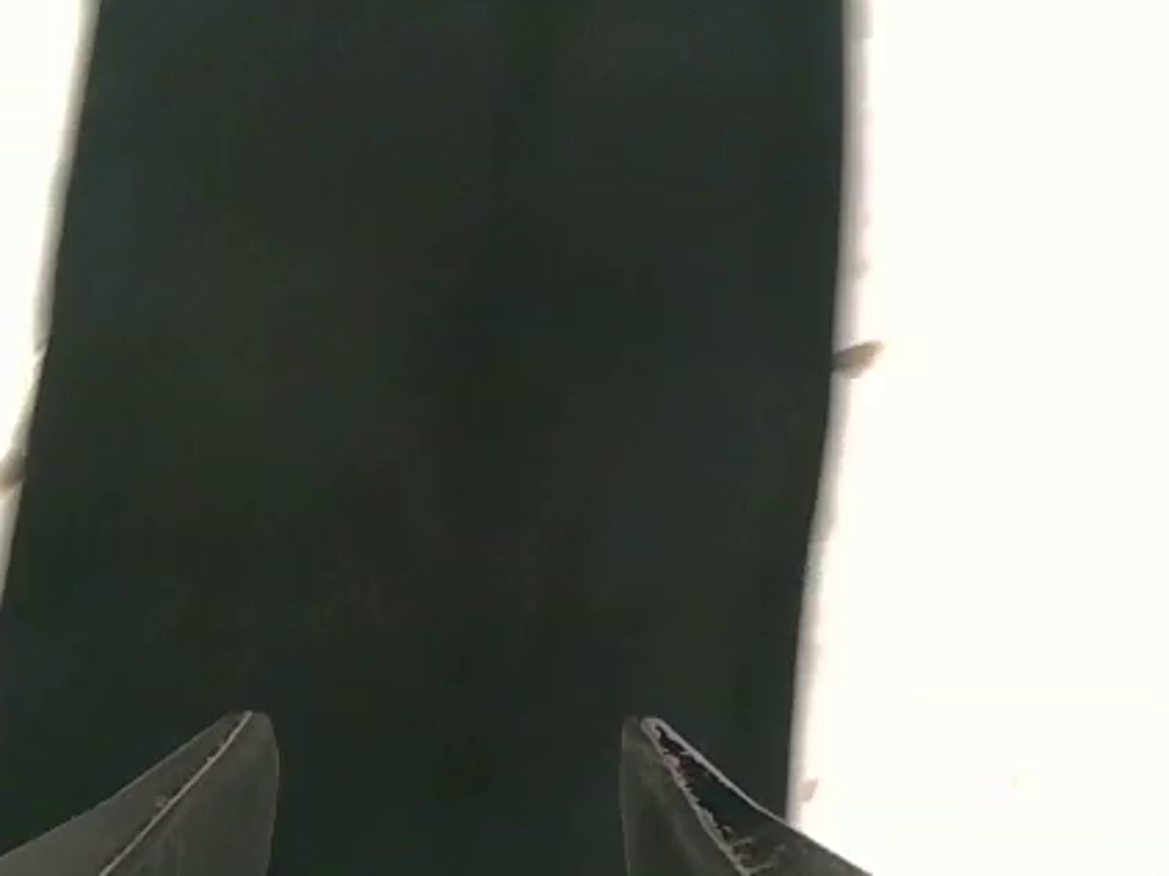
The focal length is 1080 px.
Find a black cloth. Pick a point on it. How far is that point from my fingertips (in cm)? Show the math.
Where the fingertips would meet: pixel (444, 742), depth ≈ 14.8 cm
Black cloth: pixel (426, 438), depth ≈ 29.3 cm
Ahead = object depth - fingertip depth = 29.3 - 14.8 = 14.5 cm
Right of the fingertips ≈ -1.3 cm
Down from the fingertips ≈ -5.9 cm
Distance = sqrt(ahead^2 + right^2 + down^2) = sqrt(14.5^2 + (-1.3)^2 + (-5.9)^2) = 15.7 cm
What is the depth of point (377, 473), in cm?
28.7
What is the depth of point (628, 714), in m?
0.32
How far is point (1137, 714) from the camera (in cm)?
41.6
